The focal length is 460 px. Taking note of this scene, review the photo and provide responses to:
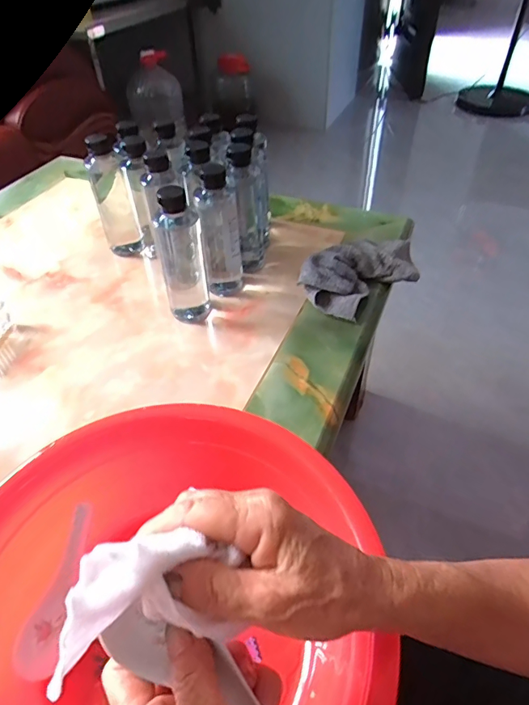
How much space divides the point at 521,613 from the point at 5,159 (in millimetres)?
1603

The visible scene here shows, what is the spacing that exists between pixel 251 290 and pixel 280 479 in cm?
34.1

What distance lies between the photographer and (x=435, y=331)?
1.30 meters

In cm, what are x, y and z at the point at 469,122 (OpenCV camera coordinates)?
(96.9, -108.8, 216.4)

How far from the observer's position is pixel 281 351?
566mm

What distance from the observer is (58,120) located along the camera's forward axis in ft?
4.57

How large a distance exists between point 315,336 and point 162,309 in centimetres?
21.6

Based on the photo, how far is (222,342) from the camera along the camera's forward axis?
0.60 m

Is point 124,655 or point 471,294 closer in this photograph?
point 124,655

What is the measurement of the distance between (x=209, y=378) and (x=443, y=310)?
99.0 cm

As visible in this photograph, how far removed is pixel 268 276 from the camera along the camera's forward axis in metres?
0.68

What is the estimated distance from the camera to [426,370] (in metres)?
1.27

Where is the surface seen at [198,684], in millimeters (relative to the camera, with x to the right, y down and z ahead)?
(-31, 154, 213)

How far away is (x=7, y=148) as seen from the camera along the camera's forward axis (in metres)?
1.35

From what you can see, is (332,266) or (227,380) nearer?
(227,380)

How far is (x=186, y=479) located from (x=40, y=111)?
1.37 metres

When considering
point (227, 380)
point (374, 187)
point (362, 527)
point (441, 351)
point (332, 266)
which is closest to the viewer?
point (362, 527)

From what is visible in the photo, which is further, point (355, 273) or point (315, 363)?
point (355, 273)

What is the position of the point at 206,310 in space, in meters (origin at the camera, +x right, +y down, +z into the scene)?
(-0.080, -0.058, 0.633)

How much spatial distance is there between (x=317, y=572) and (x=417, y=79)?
2.79 meters

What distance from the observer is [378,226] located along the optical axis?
2.608 ft

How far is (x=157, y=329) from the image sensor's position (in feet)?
2.03

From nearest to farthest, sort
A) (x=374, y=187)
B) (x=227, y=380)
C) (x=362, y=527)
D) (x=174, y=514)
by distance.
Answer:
1. (x=174, y=514)
2. (x=362, y=527)
3. (x=227, y=380)
4. (x=374, y=187)
